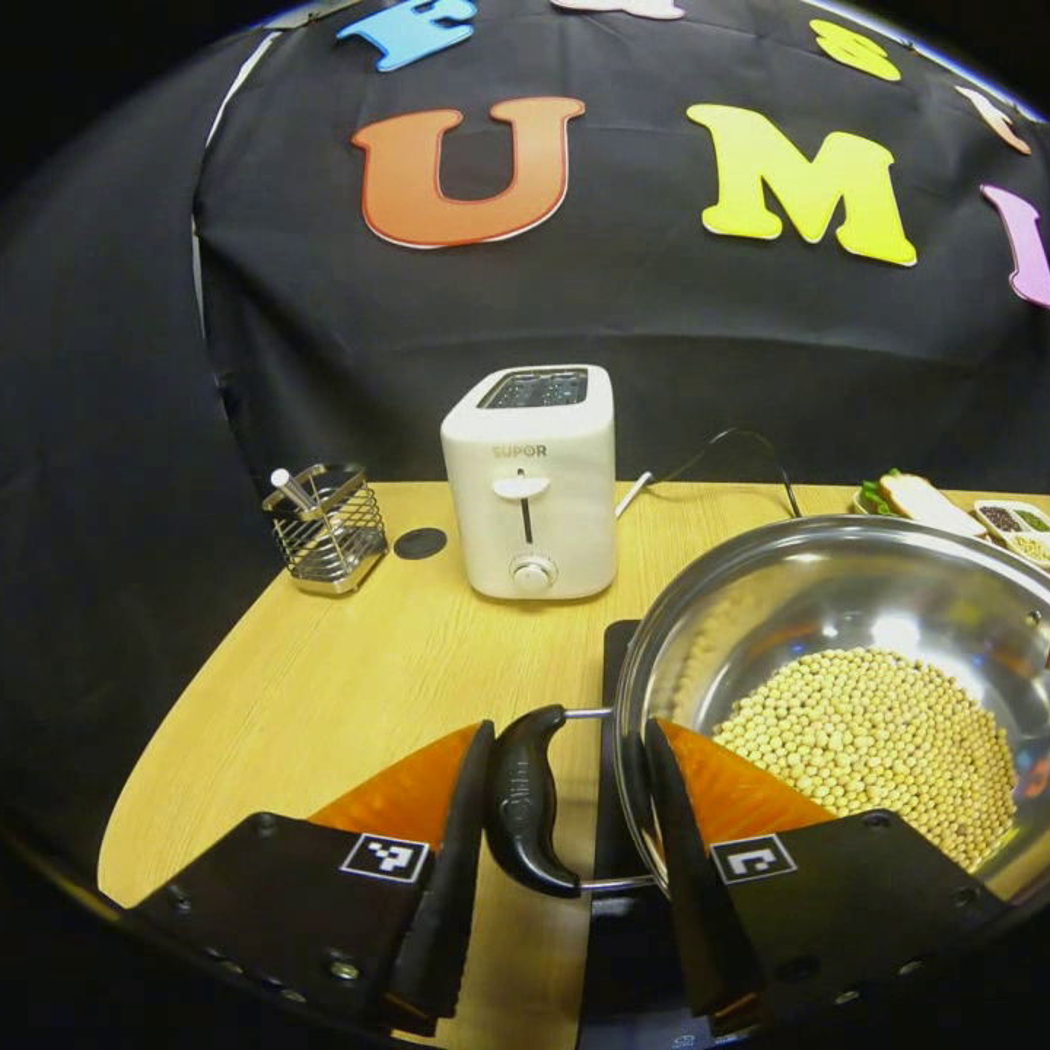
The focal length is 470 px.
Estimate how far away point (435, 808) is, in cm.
8.5
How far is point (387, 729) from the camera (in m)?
0.236
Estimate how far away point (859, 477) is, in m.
0.625
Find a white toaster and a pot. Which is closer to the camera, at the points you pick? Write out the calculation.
White toaster: at (525, 435), depth: about 27.3 cm
Pot: at (837, 581), depth: about 21.9 cm
Compare the depths: 21.9 < 27.3
Answer: pot
